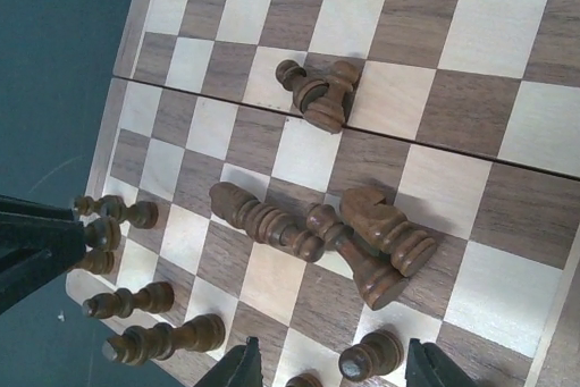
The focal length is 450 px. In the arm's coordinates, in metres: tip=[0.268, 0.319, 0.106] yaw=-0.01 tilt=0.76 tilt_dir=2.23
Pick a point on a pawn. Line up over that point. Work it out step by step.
Pawn: pixel (156, 299)
Spot straight below the gripper: (437, 325)
Error right in the picture ≈ -0.142 m
Error up in the picture ≈ 0.005 m
Picture right, in the arm's axes = (cos(yaw), sin(yaw)) = (cos(-0.01), sin(-0.01)) = (1.000, -0.010)
Picture up, in the arm's axes = (-sin(yaw), cos(yaw)) = (0.010, 1.000)
Move = error right × picture right + error up × picture up = -0.142 × (1.000, -0.010) + 0.005 × (0.010, 1.000) = (-0.142, 0.006) m
Goal = tip + move = (0.268, 0.319) + (-0.142, 0.006) = (0.126, 0.325) m
Length of the move = √((-0.142)² + 0.006²) = 0.142 m
Lined up already (within 0.02 m)? 0.142 ≥ 0.02, so no
